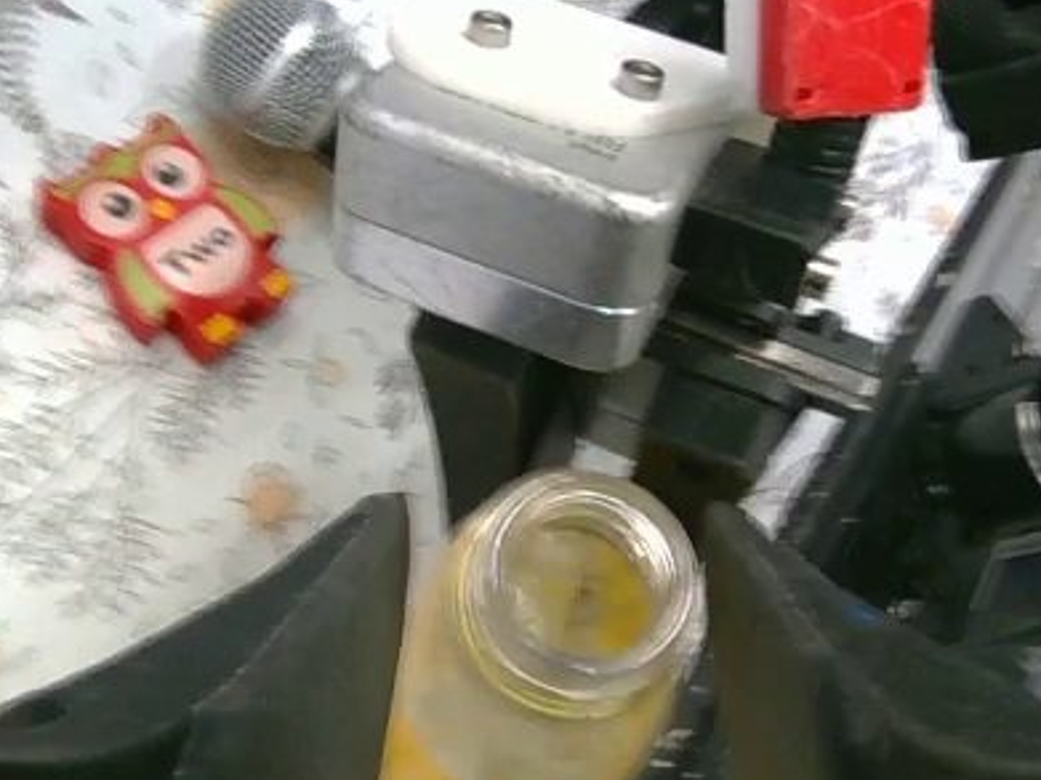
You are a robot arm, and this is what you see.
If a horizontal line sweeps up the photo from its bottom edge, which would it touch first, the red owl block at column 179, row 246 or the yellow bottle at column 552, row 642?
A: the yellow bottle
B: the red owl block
A
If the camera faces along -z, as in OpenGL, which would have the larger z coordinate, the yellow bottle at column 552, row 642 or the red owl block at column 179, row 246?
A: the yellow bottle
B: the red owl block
A
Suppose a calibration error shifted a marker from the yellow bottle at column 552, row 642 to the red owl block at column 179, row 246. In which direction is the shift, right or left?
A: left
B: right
A
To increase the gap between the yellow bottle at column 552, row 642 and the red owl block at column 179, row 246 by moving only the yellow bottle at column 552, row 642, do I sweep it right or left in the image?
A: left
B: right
B
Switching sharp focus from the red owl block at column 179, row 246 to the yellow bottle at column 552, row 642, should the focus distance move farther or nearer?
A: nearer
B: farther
A
